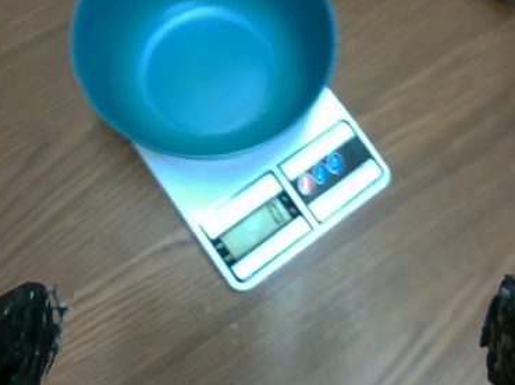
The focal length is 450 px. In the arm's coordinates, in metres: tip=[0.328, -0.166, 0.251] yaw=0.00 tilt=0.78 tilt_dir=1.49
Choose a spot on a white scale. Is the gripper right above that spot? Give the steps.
White scale: at (263, 199)
Where the gripper would land: (248, 302)
Gap right in the picture ≈ 0.009 m
Gap up in the picture ≈ 0.074 m
Picture right, in the arm's axes = (cos(yaw), sin(yaw)) = (cos(0.00), sin(0.00)) = (1.000, 0.000)
Picture up, in the arm's axes = (-sin(yaw), cos(yaw)) = (0.000, 1.000)
Move = gap right * picture right + gap up * picture up = 0.009 * (1.000, 0.000) + 0.074 * (0.000, 1.000) = (0.009, 0.074) m
New position = tip + move = (0.328, -0.166) + (0.009, 0.074) = (0.337, -0.092) m
Length of the move = sqrt(0.009^2 + 0.074^2) = 0.075 m
Lined up (within 0.02 m)? 0.075 >= 0.02, so no
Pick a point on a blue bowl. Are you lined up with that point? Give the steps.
Blue bowl: at (205, 31)
Where the gripper would land: (248, 302)
Gap right in the picture ≈ -0.040 m
Gap up in the picture ≈ 0.201 m
Picture right, in the arm's axes = (cos(yaw), sin(yaw)) = (cos(0.00), sin(0.00)) = (1.000, 0.000)
Picture up, in the arm's axes = (-sin(yaw), cos(yaw)) = (0.000, 1.000)
Move = gap right * picture right + gap up * picture up = -0.040 * (1.000, 0.000) + 0.201 * (0.000, 1.000) = (-0.040, 0.201) m
New position = tip + move = (0.328, -0.166) + (-0.040, 0.201) = (0.288, 0.035) m
Length of the move = sqrt((-0.040)^2 + 0.201^2) = 0.205 m
Lined up (within 0.02 m)? 0.205 >= 0.02, so no
